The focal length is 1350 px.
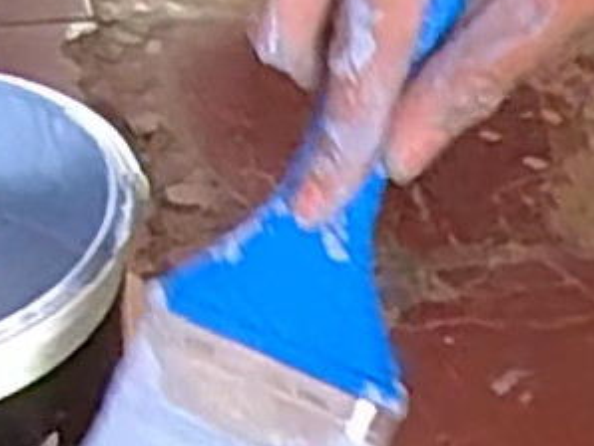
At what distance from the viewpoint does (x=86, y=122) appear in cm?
52.9

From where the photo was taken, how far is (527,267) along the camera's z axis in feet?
2.621

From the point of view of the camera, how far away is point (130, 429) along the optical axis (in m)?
0.350

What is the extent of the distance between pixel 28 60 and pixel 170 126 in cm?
13.8

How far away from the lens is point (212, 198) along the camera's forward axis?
2.736 feet

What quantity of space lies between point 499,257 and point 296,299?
47.0 cm

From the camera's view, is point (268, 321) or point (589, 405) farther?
point (589, 405)

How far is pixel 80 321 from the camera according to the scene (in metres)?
0.455

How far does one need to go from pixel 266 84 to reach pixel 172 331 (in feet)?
1.979

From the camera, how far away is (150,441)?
34.7cm

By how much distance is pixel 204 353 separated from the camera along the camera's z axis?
34.8 cm

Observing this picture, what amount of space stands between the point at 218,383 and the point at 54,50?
0.666 meters

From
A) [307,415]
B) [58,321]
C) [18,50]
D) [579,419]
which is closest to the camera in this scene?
[307,415]

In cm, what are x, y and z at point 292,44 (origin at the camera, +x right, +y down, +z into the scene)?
(-0.1, -4.5, 34.3)

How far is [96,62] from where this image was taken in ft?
3.176

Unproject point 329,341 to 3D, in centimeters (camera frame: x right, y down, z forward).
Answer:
(0.8, 3.0, 33.9)

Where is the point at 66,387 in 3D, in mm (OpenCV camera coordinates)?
(-81, 58, 471)

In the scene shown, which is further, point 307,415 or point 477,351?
point 477,351

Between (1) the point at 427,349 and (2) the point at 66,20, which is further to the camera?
(2) the point at 66,20

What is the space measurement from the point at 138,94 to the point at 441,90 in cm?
62.6

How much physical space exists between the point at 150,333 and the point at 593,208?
21.43 inches

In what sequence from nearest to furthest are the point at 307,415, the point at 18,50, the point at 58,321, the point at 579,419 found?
the point at 307,415 → the point at 58,321 → the point at 579,419 → the point at 18,50

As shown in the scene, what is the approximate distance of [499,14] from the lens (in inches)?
13.08
